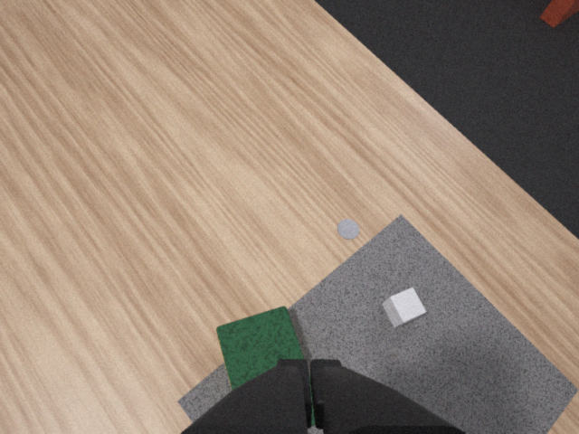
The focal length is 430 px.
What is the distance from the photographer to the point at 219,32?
1.967 feet

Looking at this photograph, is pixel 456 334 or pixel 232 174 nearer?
pixel 456 334

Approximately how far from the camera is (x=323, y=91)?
1.882 feet

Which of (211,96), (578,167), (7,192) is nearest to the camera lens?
(7,192)

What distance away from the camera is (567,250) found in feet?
1.67

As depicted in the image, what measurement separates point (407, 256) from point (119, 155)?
348 mm

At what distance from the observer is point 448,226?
19.87 inches

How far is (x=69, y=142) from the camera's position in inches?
19.52

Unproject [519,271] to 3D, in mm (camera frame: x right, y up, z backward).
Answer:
(262, -62, -490)

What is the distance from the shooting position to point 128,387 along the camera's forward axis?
15.43 inches

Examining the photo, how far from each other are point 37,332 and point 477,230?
478mm

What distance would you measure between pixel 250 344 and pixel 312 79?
363 mm

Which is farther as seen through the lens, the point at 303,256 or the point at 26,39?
the point at 26,39

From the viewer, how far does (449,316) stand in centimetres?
45.6

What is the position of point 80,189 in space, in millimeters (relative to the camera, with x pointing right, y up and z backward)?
(-229, 30, -472)

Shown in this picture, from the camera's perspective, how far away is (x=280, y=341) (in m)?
0.40

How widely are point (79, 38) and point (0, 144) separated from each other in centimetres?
18.0
